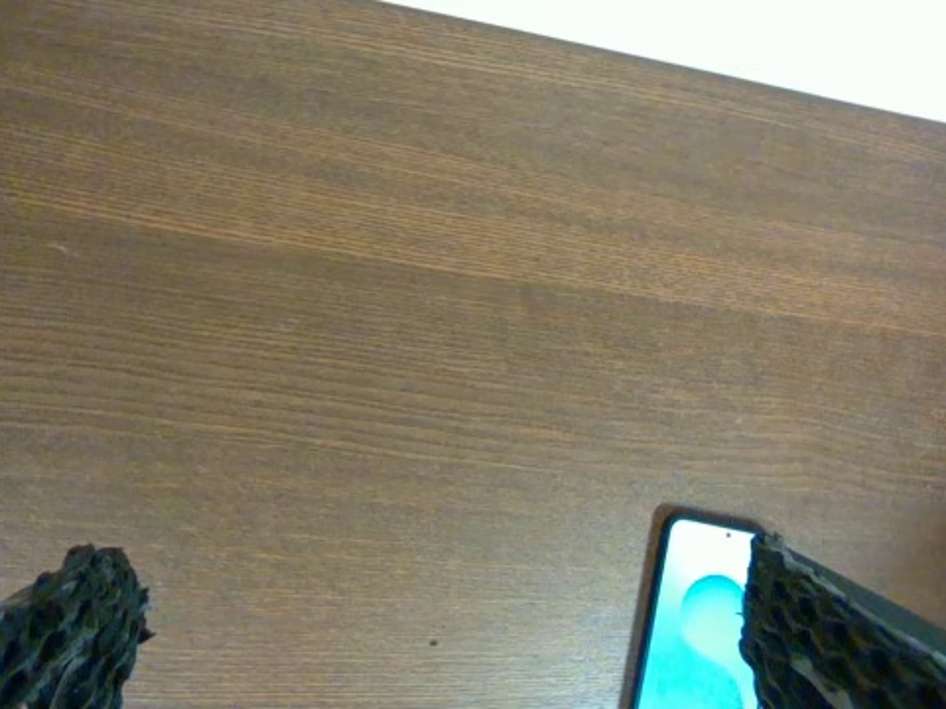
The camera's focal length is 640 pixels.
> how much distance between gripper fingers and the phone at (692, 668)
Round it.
About 13 inches
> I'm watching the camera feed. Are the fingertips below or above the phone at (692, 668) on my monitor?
Above
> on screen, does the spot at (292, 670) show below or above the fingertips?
Below
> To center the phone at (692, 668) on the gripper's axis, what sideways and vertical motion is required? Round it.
5 inches right, 10 inches down
